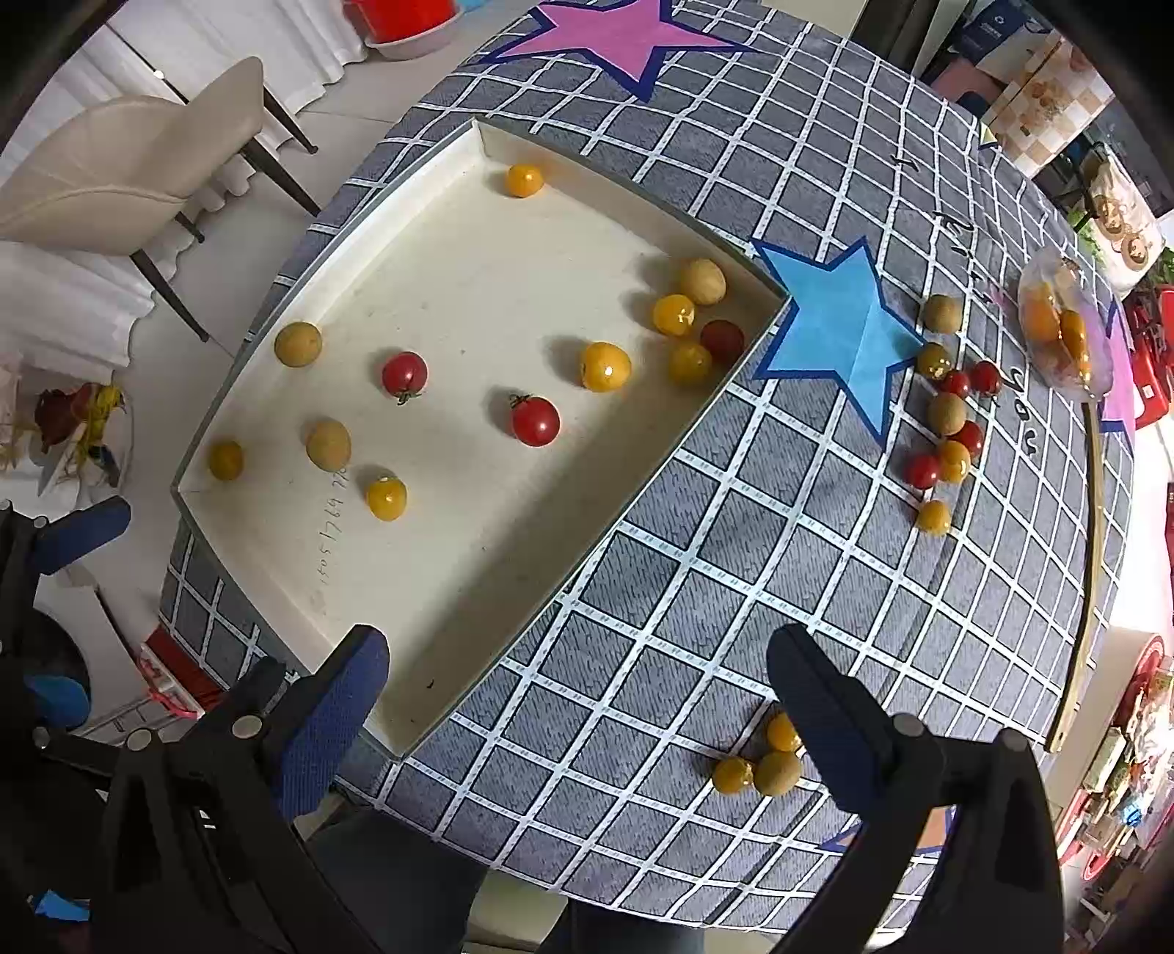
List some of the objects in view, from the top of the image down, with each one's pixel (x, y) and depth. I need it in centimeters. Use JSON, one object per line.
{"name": "yellow cherry tomato", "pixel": [522, 180], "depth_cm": 20.4}
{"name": "yellow cherry tomato", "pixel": [673, 314], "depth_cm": 19.5}
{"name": "red cherry tomato", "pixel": [725, 340], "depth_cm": 19.3}
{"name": "brown round fruit", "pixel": [299, 344], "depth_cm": 19.9}
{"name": "yellow cherry tomato", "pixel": [690, 364], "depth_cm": 19.4}
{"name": "yellow cherry tomato", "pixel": [604, 367], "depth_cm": 19.2}
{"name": "red cherry tomato", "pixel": [404, 375], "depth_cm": 19.5}
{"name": "red cherry tomato", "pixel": [535, 420], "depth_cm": 19.2}
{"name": "white shallow box", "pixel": [436, 427], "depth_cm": 21.4}
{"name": "brown round fruit", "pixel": [328, 443], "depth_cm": 19.6}
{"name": "yellow cherry tomato", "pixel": [954, 457], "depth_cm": 18.3}
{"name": "yellow cherry tomato", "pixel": [225, 460], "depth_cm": 20.5}
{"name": "red cherry tomato", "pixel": [922, 472], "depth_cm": 19.0}
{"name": "yellow cherry tomato", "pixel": [386, 497], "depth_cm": 19.7}
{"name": "yellow cherry tomato", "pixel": [933, 518], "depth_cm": 18.9}
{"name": "yellow cherry tomato", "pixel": [730, 776], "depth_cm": 19.2}

